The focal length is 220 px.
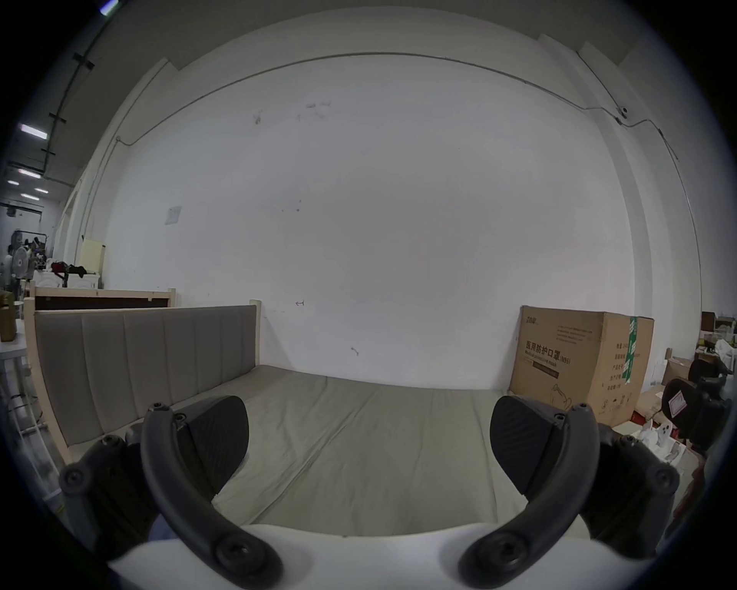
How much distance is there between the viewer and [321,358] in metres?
1.163

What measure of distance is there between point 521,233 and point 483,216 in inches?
10.26

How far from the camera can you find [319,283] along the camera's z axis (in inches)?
46.04

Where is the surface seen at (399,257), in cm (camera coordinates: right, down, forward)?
(16.2, -20.4, 112.8)

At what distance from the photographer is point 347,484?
399mm

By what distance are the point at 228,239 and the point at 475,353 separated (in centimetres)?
168.1

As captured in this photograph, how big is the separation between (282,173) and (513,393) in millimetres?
1922

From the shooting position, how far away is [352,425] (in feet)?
2.249

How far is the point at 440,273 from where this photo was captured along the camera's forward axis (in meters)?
1.106

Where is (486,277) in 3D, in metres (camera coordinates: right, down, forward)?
(0.639, -0.103, 1.079)

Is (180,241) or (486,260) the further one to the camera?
(180,241)

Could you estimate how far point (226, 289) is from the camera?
1.231 metres

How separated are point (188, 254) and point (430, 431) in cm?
187.5

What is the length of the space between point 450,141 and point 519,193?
1.779ft

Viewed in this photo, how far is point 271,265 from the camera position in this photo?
1.199 metres

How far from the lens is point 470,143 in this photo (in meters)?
1.077

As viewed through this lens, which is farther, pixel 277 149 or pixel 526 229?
pixel 277 149

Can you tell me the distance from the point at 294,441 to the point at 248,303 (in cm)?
93.4

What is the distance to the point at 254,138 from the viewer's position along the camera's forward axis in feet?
4.012

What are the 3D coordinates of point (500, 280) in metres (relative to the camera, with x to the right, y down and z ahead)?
(0.729, -0.083, 1.070)

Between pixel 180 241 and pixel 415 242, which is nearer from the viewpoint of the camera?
pixel 415 242
